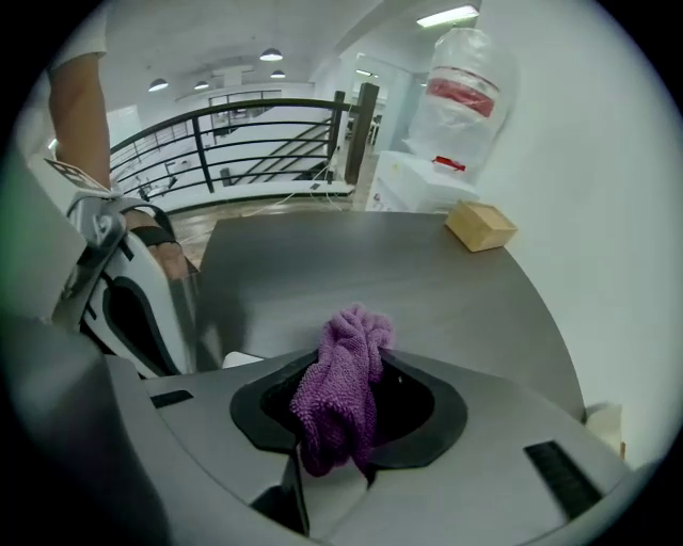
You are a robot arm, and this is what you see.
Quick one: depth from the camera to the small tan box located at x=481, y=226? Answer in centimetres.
30.1 centimetres
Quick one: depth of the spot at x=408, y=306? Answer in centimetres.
22.6 centimetres
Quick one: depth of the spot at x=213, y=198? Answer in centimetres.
147.3 centimetres
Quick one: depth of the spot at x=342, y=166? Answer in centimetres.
195.8 centimetres
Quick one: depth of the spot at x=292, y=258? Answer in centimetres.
24.5 centimetres
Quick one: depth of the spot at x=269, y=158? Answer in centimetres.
162.5 centimetres
